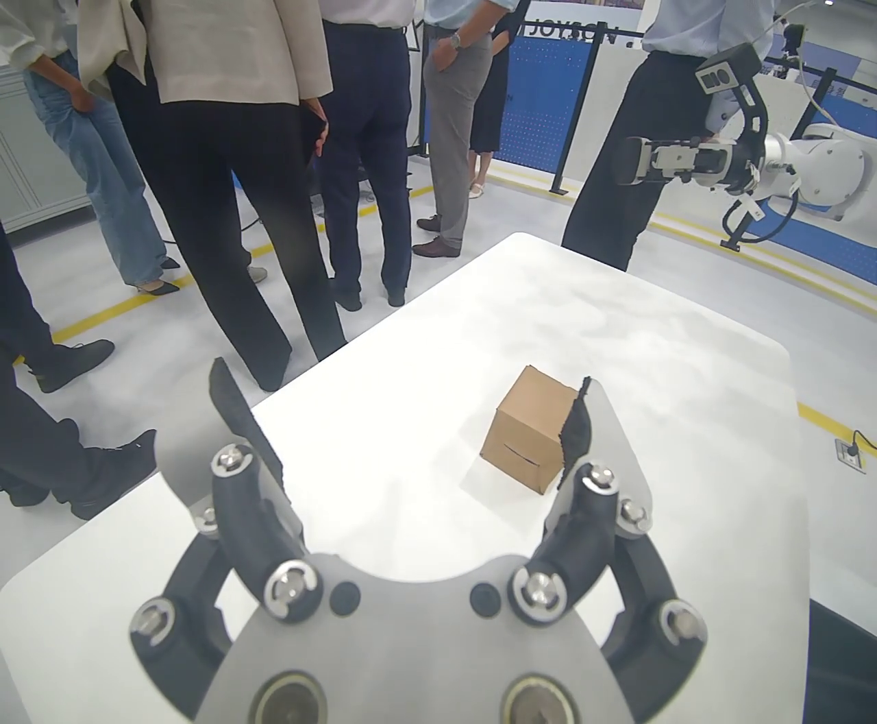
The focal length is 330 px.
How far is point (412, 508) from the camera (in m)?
0.318
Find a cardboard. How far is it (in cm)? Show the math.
Location: (522, 443)
Edges: (509, 475), (559, 382)
Apparent size = √((559 − 509)² + (475 − 382)²) = 106 px
Physical size ≈ 11.0 cm
Distance = focal length × physical size / apparent size = 330 × 11.0 / 106 = 34.2 cm
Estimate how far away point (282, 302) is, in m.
1.598
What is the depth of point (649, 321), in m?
0.580
